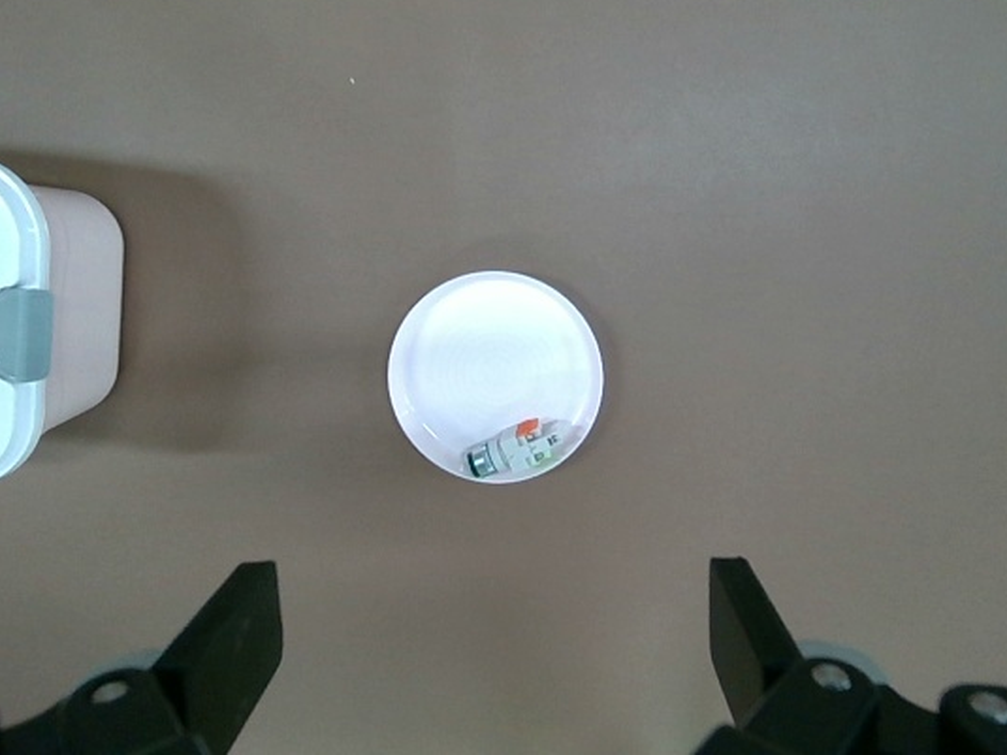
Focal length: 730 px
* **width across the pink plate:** 184 mm
